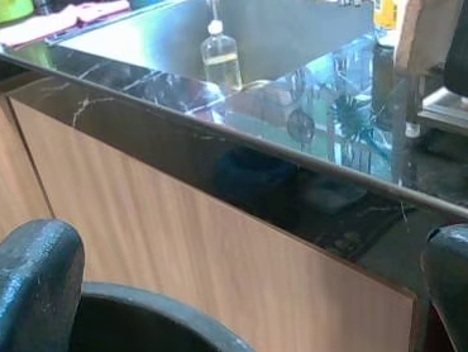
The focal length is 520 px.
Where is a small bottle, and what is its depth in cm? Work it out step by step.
Position in the image: (220, 50)
Edge pixels: (203, 57), (237, 53)
Span in pixels = √((237 − 203)² + (57 − 53)²) = 34 px
True span ≈ 8.3 cm
Distance from the camera = focal length × true span ÷ span in pixels = 520 × 8.3 ÷ 34 = 126.9 cm
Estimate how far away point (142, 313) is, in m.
0.23
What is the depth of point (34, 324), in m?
0.07
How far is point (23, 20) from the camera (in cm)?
122.7
